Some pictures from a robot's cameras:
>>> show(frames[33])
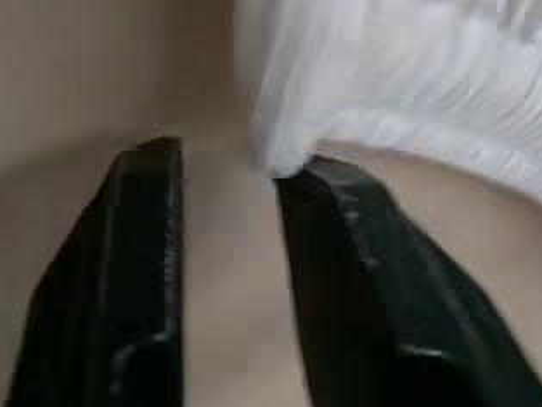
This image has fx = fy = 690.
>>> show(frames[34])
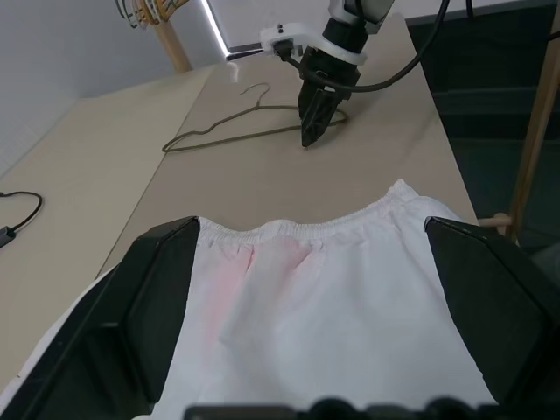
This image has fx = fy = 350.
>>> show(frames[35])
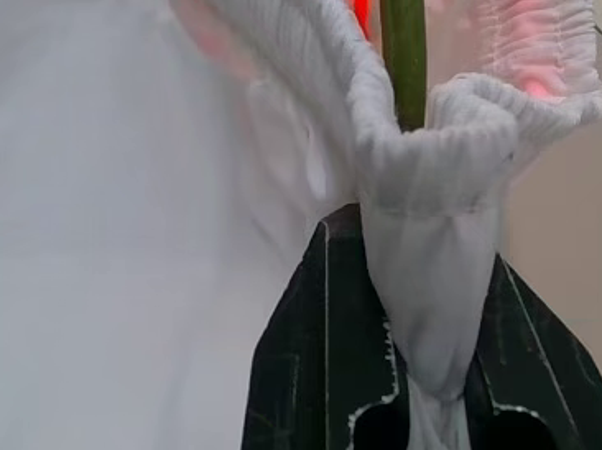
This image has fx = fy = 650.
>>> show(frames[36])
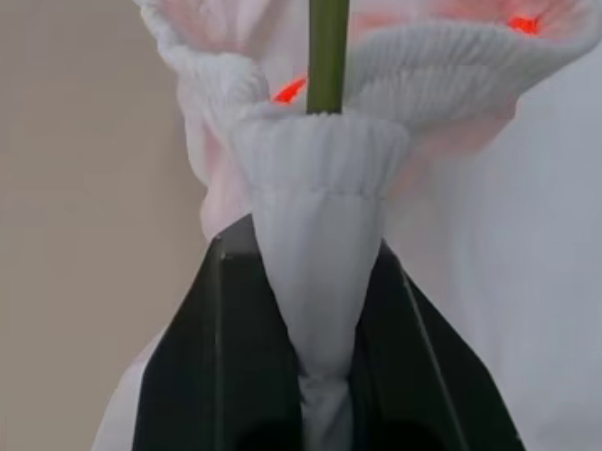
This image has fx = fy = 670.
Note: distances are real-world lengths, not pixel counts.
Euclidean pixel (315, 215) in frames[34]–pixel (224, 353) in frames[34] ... 156 mm
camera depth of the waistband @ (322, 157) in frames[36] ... 62 mm
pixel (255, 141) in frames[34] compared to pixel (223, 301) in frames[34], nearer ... Pixel (223, 301) in frames[34]
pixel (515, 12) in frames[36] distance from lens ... 99 mm
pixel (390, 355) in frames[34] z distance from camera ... 218 mm
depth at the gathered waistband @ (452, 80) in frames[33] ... 97 mm
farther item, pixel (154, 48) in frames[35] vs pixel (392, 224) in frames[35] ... Pixel (154, 48) in frames[35]
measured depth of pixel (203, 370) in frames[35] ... 206 mm
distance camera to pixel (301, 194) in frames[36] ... 62 mm
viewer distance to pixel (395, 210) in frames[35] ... 64 mm
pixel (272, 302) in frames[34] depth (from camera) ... 265 mm
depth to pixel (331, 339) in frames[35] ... 63 mm
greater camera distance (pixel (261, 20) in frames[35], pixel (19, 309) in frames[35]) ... Pixel (19, 309) in frames[35]
